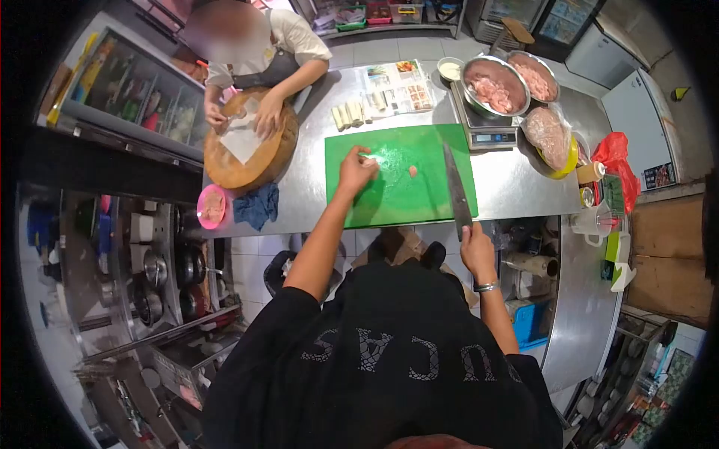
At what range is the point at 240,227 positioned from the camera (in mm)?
723

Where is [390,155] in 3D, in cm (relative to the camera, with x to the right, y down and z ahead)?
(6.8, -20.6, 65.2)

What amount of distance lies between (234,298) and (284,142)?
1471 mm

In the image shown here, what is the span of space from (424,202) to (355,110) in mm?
362

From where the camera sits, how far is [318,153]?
689 millimetres

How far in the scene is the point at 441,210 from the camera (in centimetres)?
61.8

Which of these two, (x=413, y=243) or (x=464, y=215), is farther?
(x=413, y=243)

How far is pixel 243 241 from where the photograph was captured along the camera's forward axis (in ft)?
5.25

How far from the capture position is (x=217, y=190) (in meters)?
0.72

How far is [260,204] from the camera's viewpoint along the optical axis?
2.268 ft

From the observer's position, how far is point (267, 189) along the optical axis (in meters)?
0.69

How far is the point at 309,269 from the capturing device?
0.43 m

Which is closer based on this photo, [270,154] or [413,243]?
[270,154]

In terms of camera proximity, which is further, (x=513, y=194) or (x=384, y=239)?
(x=384, y=239)

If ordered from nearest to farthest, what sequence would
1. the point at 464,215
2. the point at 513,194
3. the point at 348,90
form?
the point at 464,215 < the point at 513,194 < the point at 348,90

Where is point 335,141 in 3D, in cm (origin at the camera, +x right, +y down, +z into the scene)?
(-10.1, -26.2, 68.1)

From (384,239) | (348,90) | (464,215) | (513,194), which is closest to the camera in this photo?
(464,215)

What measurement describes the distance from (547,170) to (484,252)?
0.43 metres

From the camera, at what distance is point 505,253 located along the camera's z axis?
3.954 feet

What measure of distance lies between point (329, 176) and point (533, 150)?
0.66m

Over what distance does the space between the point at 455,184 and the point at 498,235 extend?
3.181 ft

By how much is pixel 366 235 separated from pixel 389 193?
83.1cm

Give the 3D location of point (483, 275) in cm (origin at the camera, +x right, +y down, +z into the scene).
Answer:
(24.2, 10.4, 43.0)
